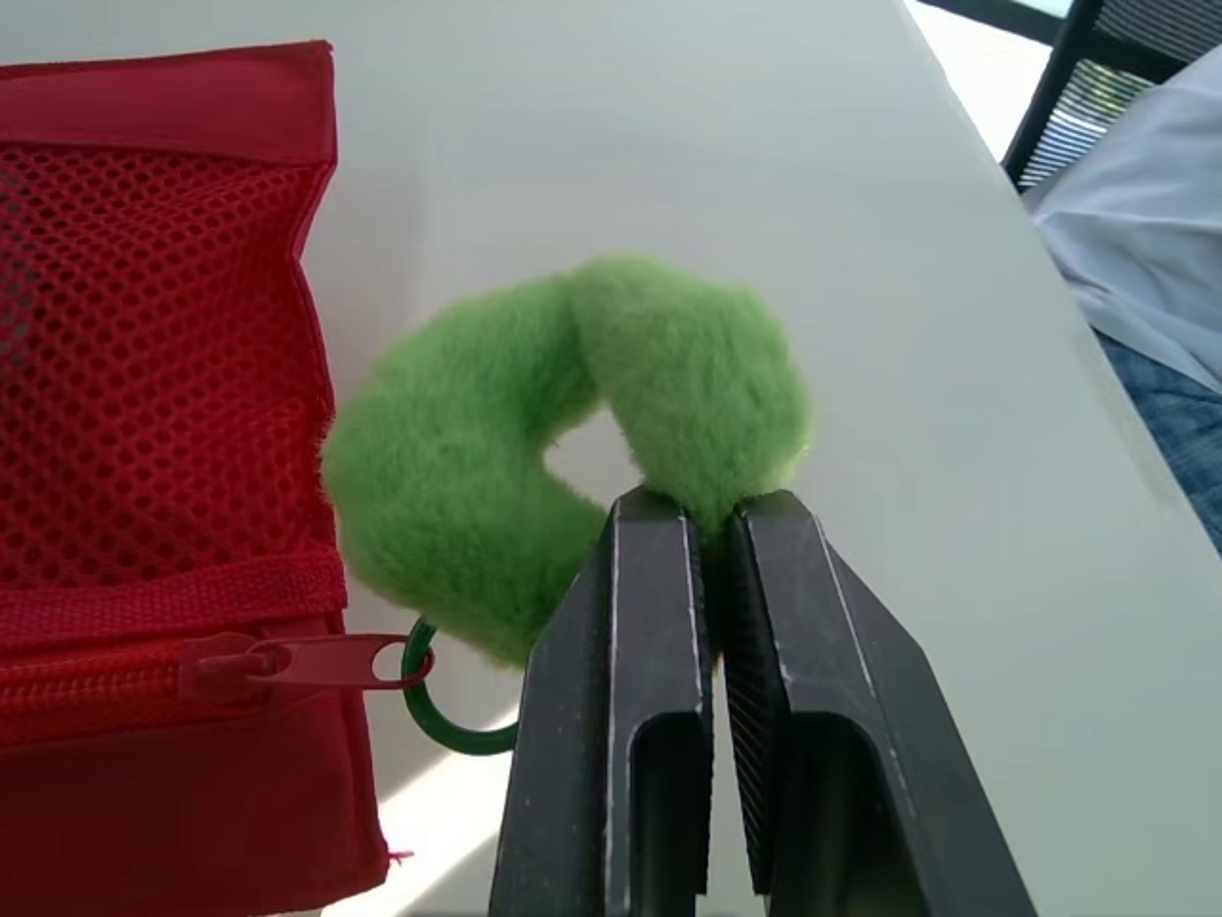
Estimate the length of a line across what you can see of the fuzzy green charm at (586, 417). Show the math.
Real span ~ 6.0 cm
Opposite edges: (357, 574), (757, 300)
Span in the image = sqrt((757 - 357)**2 + (574 - 300)**2) = 485 px
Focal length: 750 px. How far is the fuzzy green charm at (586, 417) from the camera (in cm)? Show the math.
Depth = focal length * real span / span in the image = 750 * 6.0 / 485 = 9.3 cm
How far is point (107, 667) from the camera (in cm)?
10.9
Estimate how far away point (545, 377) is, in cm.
10.4
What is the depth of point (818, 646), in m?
0.06
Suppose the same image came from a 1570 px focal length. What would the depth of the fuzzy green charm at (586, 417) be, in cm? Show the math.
Depth = focal length * real span / span in the image = 1570 * 6.0 / 485 = 19.4 cm
